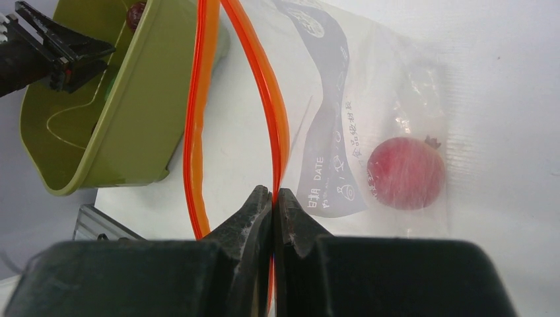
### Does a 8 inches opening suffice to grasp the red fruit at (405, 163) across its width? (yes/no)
yes

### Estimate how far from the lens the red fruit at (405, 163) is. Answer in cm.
32.9 centimetres, roughly.

